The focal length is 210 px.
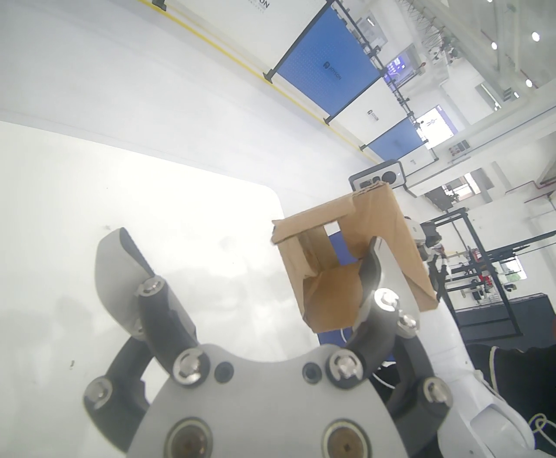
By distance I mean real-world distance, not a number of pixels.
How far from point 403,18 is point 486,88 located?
8.361 feet

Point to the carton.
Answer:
[344,255]

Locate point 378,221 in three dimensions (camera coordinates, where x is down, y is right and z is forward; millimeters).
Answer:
(-4, 66, 126)

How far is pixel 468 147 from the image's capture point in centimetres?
440.3

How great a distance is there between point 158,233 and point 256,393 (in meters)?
0.415

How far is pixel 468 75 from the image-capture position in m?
4.385

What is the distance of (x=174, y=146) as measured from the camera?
54.43 inches

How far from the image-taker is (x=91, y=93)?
113.7 cm

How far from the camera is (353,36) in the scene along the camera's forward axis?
2.485m

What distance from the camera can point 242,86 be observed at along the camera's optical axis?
2306 millimetres

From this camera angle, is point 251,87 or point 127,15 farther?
point 251,87

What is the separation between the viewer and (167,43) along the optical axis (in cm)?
176.5

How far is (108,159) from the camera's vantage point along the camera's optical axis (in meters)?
0.399

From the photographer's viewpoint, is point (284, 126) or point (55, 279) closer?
point (55, 279)

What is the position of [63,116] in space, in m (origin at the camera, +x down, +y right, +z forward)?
(-0.585, -1.070, 0.989)

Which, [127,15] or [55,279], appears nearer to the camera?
[55,279]

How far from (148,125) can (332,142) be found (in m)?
2.963

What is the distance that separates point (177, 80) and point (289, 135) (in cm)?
136.9
